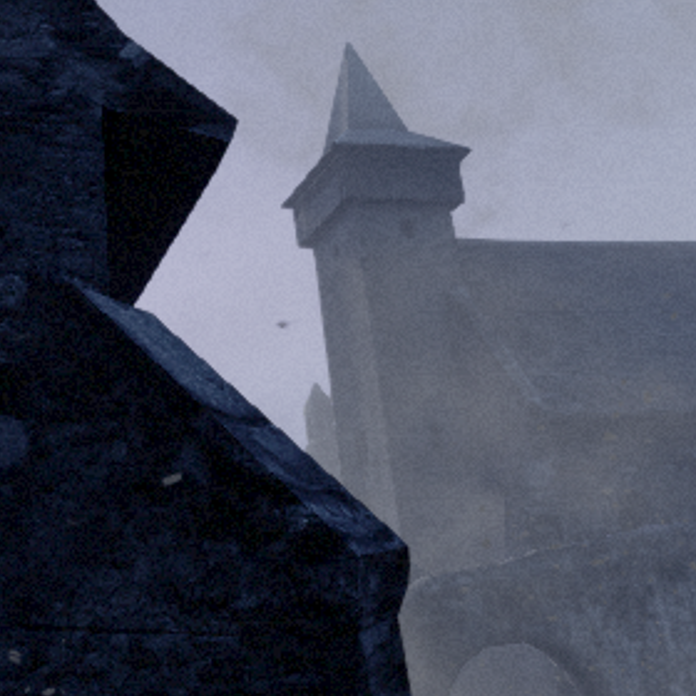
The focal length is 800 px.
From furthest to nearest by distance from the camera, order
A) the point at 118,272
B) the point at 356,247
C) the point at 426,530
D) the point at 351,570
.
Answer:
the point at 356,247
the point at 426,530
the point at 118,272
the point at 351,570

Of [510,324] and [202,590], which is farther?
[510,324]

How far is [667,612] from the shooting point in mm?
15830

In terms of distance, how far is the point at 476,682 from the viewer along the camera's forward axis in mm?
20866

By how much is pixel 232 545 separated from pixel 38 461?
38.5 inches

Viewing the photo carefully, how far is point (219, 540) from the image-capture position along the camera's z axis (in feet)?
9.79

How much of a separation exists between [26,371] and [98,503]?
2.32 ft

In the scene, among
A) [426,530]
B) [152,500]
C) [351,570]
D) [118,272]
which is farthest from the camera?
[426,530]

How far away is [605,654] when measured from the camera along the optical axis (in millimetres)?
15220

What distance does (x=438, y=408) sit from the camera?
2241cm

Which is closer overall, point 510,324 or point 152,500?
point 152,500

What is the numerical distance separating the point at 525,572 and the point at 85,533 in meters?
13.0

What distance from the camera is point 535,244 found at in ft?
89.0

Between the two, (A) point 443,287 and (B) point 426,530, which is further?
(A) point 443,287

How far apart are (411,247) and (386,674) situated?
20772 millimetres

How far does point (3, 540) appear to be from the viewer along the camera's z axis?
3.24 meters

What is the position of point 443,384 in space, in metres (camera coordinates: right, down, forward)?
(2.32, 0.87, 22.67)

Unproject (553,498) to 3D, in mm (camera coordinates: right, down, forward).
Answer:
(4212, 3190, 19187)

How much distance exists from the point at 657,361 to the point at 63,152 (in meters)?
21.8

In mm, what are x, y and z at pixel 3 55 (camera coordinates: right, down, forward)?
(-1756, -1501, 3700)

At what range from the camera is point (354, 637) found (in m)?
2.88

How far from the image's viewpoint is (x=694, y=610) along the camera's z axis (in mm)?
16048

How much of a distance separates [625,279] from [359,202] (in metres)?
8.88
